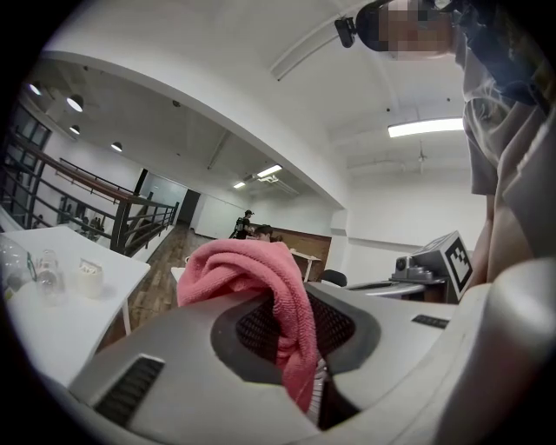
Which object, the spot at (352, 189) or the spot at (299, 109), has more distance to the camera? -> the spot at (352, 189)
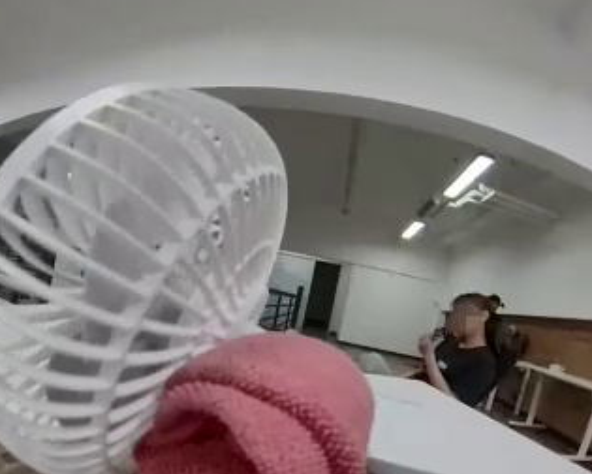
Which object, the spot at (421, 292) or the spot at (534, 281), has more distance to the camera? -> the spot at (421, 292)
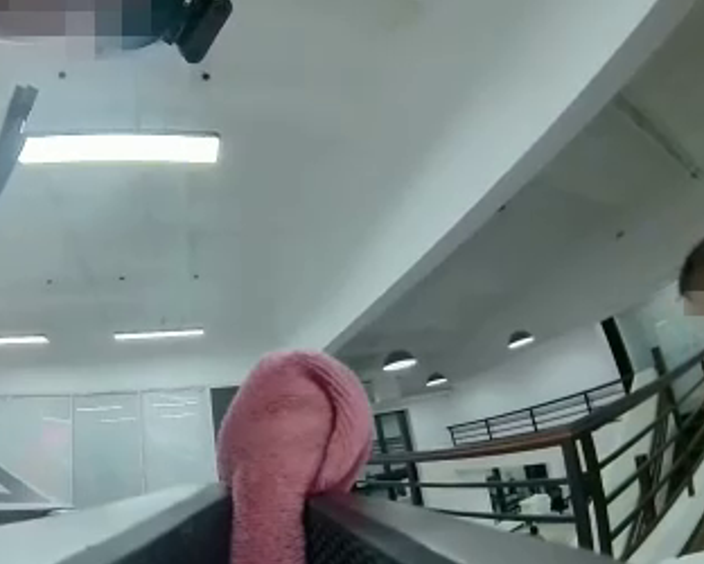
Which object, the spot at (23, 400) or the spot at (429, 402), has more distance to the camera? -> the spot at (429, 402)
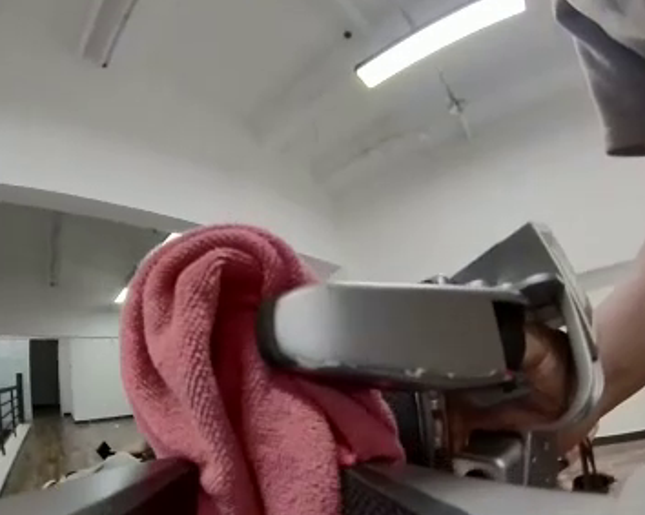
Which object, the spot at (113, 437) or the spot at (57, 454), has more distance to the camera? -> the spot at (113, 437)
